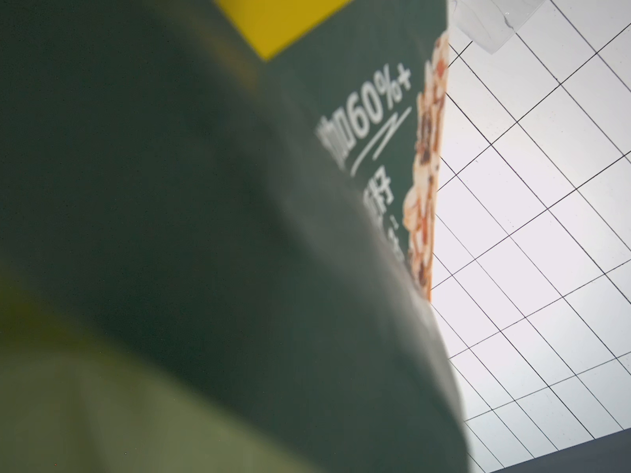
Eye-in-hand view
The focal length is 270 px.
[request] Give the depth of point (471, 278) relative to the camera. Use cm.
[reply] About 62.1 centimetres.
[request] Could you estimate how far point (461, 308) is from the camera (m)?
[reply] About 0.647 metres.
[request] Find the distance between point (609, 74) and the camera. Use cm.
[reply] About 45.9 centimetres.
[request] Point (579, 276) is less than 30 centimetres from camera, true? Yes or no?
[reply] No.
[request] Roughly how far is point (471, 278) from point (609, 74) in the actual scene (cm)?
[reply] About 42.5 centimetres.
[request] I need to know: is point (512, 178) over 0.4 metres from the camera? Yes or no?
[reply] Yes.
